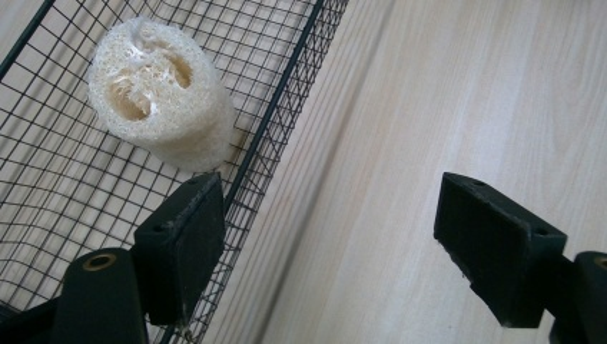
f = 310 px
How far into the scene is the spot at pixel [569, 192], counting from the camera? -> About 8.3 inches.
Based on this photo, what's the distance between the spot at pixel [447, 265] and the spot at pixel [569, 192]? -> About 3.9 inches.
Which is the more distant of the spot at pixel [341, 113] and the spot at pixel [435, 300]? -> The spot at pixel [341, 113].
